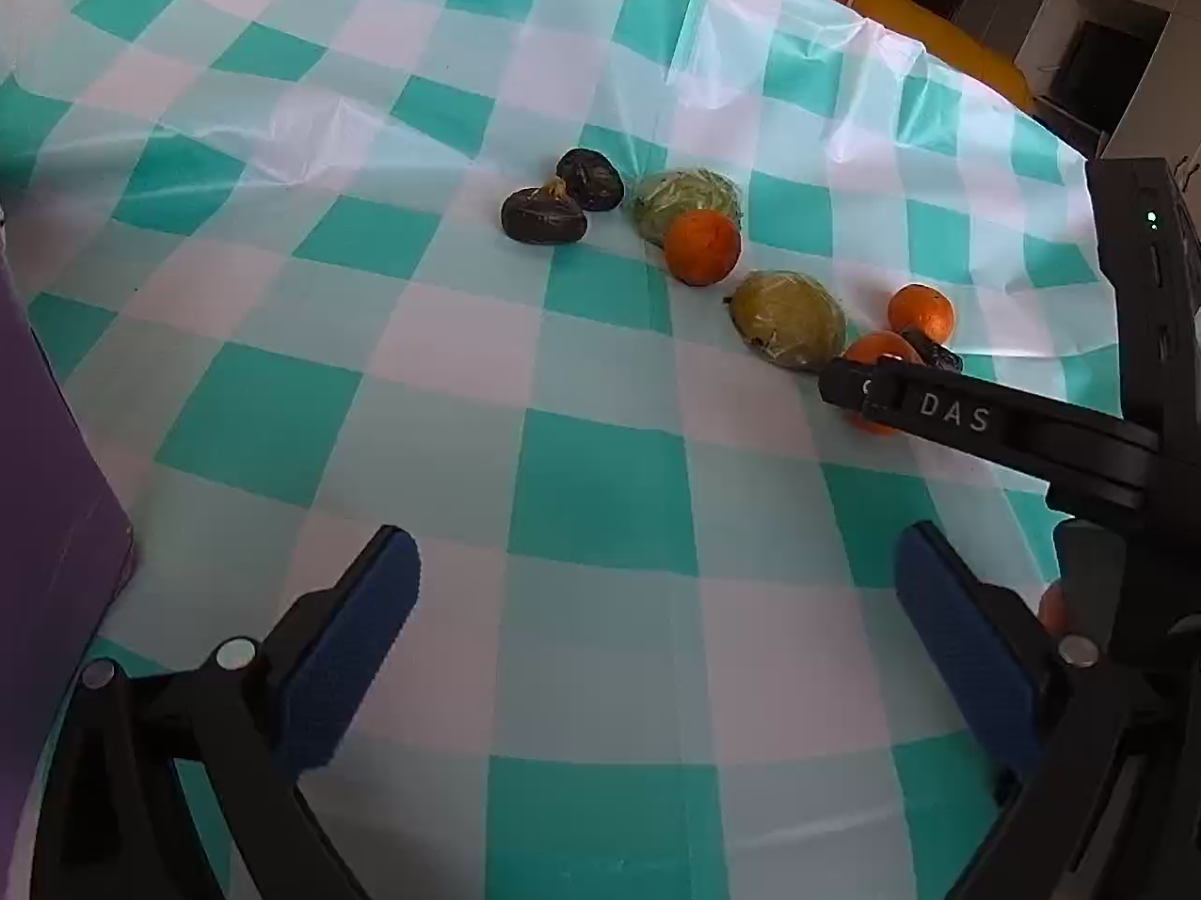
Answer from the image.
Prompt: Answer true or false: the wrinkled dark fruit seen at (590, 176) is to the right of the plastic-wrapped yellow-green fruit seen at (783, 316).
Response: false

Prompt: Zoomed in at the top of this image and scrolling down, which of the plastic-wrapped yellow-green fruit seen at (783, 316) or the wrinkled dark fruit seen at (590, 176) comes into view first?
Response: the wrinkled dark fruit

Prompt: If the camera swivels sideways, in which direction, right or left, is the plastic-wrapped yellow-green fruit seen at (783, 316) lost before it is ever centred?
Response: left

